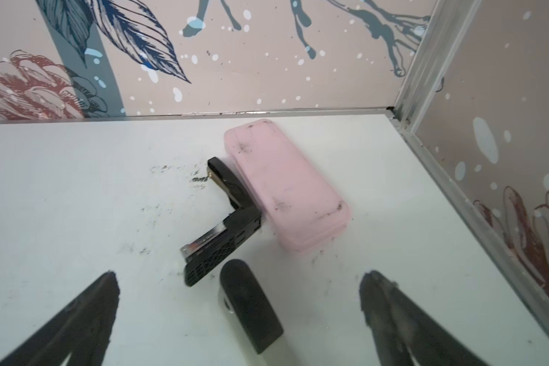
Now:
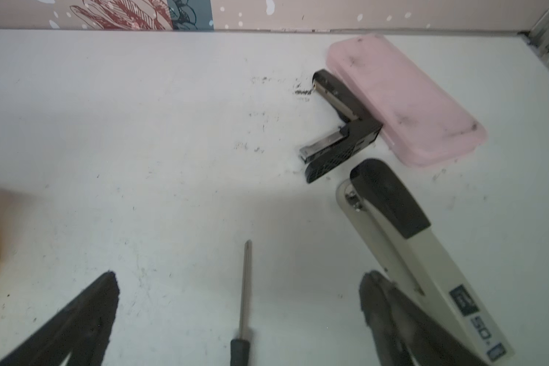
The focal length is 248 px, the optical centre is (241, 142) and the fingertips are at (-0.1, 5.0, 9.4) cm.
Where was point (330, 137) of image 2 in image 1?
[210, 232]
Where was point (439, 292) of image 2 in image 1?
out of view
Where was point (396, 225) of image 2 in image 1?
[250, 338]
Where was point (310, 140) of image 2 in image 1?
[198, 234]
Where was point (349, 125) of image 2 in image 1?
[230, 216]
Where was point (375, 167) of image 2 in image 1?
[234, 270]
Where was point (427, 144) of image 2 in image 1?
[298, 230]
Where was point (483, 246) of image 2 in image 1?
[353, 335]
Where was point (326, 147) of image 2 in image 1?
[204, 245]
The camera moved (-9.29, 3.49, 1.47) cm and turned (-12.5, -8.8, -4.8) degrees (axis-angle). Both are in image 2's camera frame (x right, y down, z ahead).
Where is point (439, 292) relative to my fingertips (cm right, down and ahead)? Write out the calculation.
In image 1: out of view, so can't triangulate
Estimated depth ≈ 17.2 cm
Right of the camera ≈ 13.8 cm
Down from the camera ≈ 9.9 cm
Offset = (right, down, depth) − fingertips = (13.8, 9.9, 17.2) − (-0.1, 5.0, 9.4) = (13.9, 4.9, 7.8) cm
If I closed now, would that point be between the fingertips? no
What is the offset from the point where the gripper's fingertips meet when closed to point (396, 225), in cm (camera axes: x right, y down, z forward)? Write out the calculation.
In image 1: (250, 338)
Lens distortion: small
With the camera's turn undone = (250, 338) rotated by (12.5, 8.8, 4.8) degrees = (273, 265)
Disparity in x = 273 − 396 = -123 px
Pixels from centre = 273 − 241 = 32 px
Depth = (focal length × move right − pixels from centre × move ahead) ÷ disparity = (248 × (-9.29) − 32 × 1.47) ÷ (-123) = (-2303.92 − 47.04) ÷ (-123) = -2350.96 ÷ (-123) = 19.1 cm
Right of the camera ≈ 12.0 cm
Down from the camera ≈ 6.0 cm
Offset = (right, down, depth) − fingertips = (12.0, 6.0, 19.1) − (-0.1, 5.0, 9.4) = (12.1, 1.0, 9.7) cm
If I closed now, would that point be between the fingertips? no
